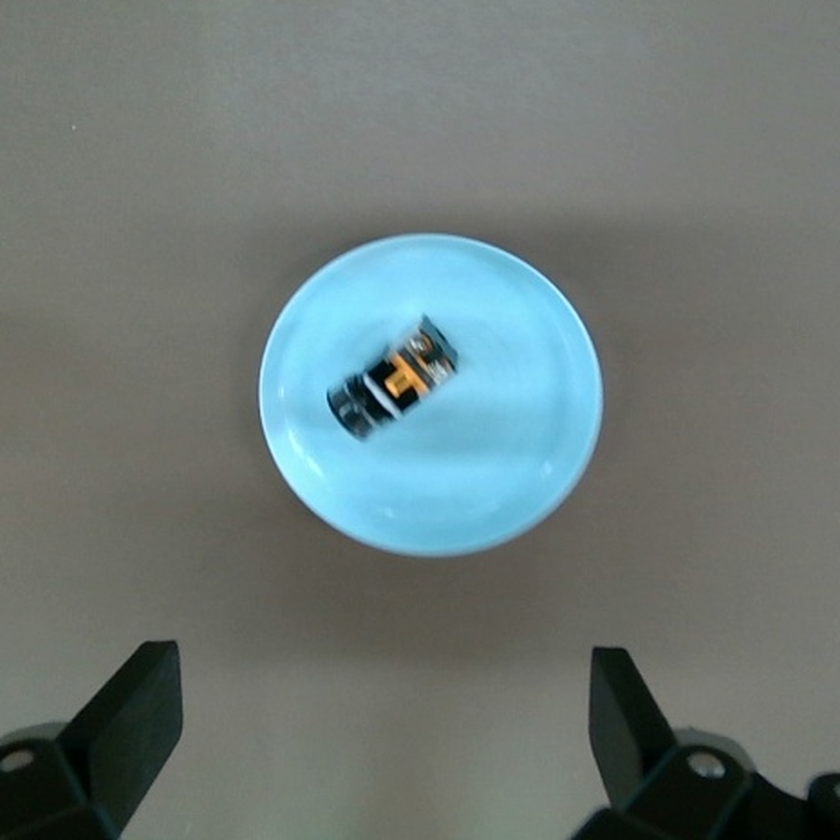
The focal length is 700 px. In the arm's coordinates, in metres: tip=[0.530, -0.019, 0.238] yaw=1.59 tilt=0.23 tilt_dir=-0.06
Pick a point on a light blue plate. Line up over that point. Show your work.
Light blue plate: at (483, 459)
Going straight down, the gripper lands at: (419, 392)
Gap right in the image ≈ 0.034 m
Gap up in the image ≈ -0.053 m
Image right, in the arm's axes = (cos(yaw), sin(yaw)) = (cos(1.59), sin(1.59)) = (-0.019, 1.000)
Image up, in the arm's axes = (-sin(yaw), cos(yaw)) = (-1.000, -0.019)
Move = gap right * image right + gap up * image up = 0.034 * (-0.019, 1.000) + (-0.053) * (-1.000, -0.019) = (0.052, 0.035) m
Target = tip + move = (0.530, -0.019) + (0.052, 0.035) = (0.582, 0.016) m
Length of the move = sqrt(0.052^2 + 0.035^2) = 0.063 m
Lined up already (within 0.02 m)? 0.063 >= 0.02, so no
